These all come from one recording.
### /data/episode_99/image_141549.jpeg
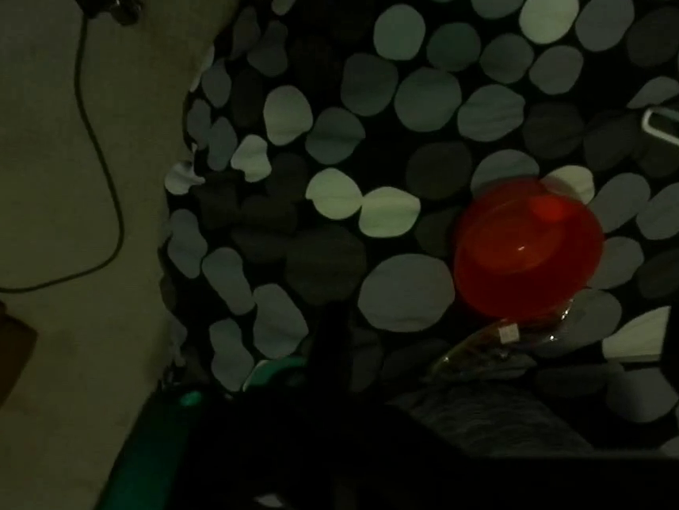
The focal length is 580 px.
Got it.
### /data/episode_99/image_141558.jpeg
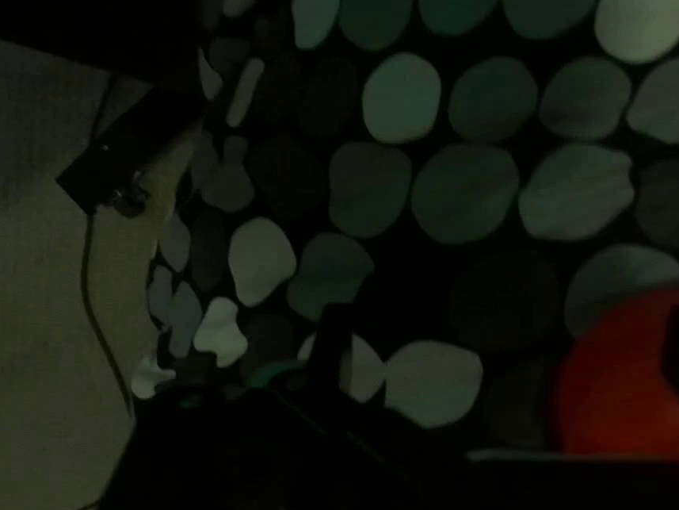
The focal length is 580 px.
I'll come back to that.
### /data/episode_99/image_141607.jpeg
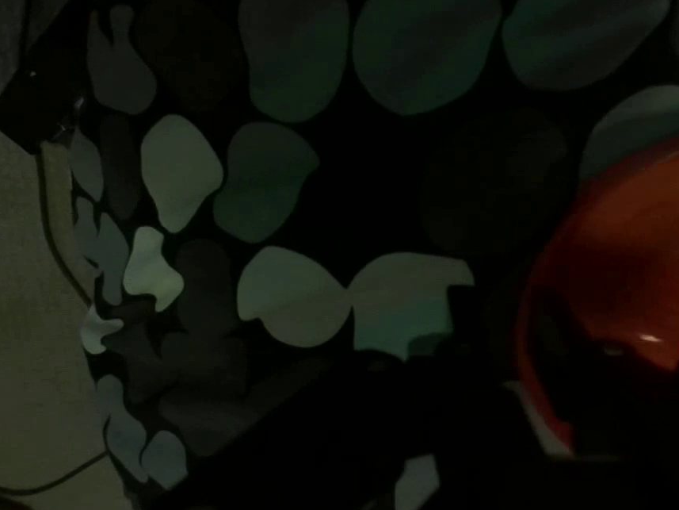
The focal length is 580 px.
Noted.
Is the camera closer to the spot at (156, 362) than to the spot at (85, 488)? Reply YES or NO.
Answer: YES
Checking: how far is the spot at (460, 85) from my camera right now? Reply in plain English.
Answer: Close to 190 millimeters.
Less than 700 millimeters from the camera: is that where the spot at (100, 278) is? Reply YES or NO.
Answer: YES
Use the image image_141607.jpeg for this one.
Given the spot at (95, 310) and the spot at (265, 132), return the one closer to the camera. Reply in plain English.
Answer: The nearer one is the spot at (265, 132).
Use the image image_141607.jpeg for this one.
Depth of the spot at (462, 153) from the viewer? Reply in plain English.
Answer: It's about 196 millimeters away.
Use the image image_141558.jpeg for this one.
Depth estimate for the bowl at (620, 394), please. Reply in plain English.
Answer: Roughly 250 millimeters from the viewpoint.
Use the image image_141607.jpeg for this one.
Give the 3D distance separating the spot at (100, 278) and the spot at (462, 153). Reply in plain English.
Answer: Straight line: 276 millimeters.
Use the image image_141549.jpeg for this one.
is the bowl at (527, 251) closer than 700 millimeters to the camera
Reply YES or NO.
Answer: YES
